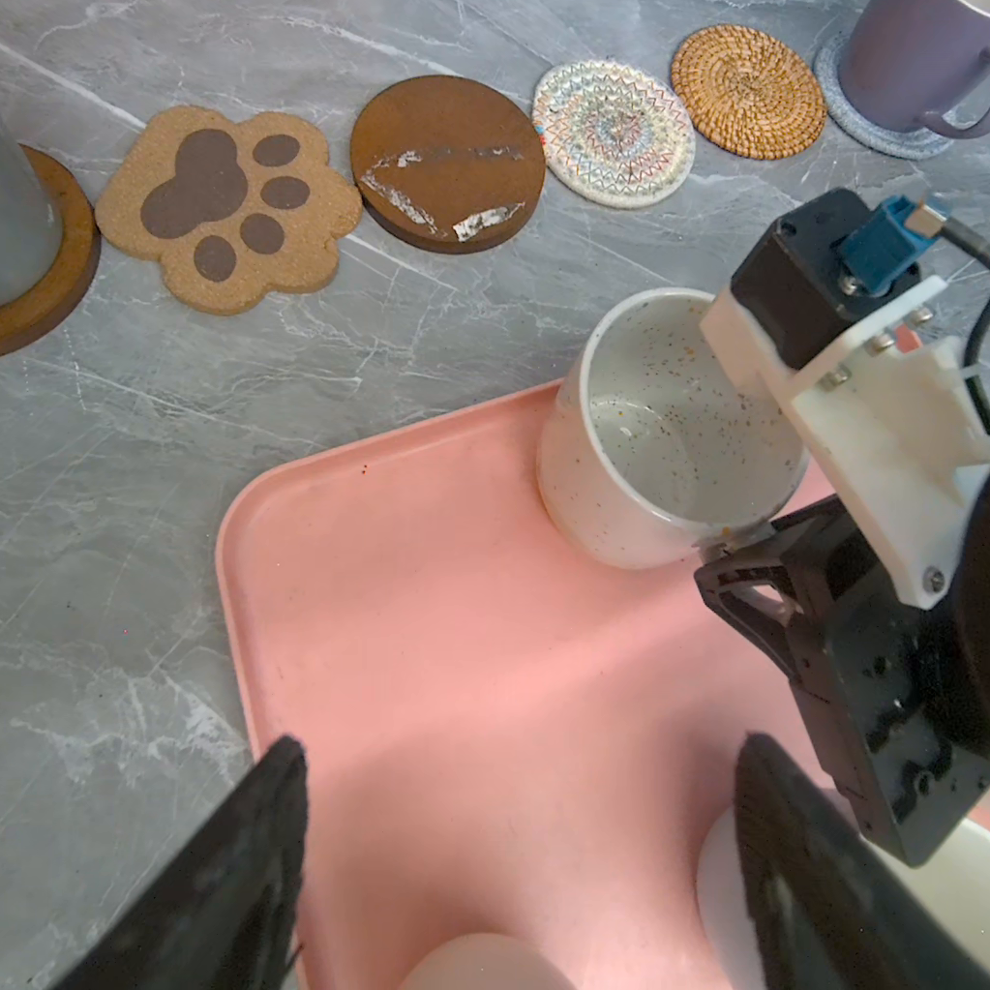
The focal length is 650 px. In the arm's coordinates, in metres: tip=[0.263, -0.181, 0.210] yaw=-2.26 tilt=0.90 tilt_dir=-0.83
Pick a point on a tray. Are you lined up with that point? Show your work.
Tray: at (424, 639)
Spot straight below the gripper: (434, 738)
Gap right in the image ~ -0.006 m
Gap up in the image ~ 0.036 m
Image right, in the arm's axes = (cos(yaw), sin(yaw)) = (cos(-2.26), sin(-2.26)) = (-0.636, -0.772)
Image up, in the arm's axes = (-sin(yaw), cos(yaw)) = (0.772, -0.636)
Move = gap right * image right + gap up * image up = -0.006 * (-0.636, -0.772) + 0.036 * (0.772, -0.636) = (0.032, -0.018) m
Goal = tip + move = (0.263, -0.181) + (0.032, -0.018) = (0.295, -0.199) m
Length of the move = sqrt(0.032**2 + (-0.018)**2) = 0.037 m
Lined up (within 0.02 m)? 0.037 >= 0.02, so no
